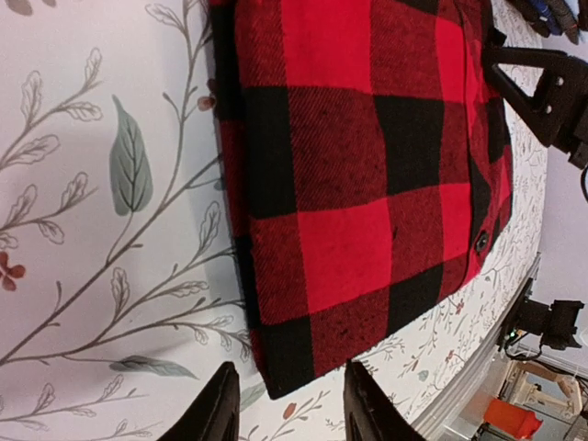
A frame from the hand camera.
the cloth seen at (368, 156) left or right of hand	right
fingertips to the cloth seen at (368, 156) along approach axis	46 mm
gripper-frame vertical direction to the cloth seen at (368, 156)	up
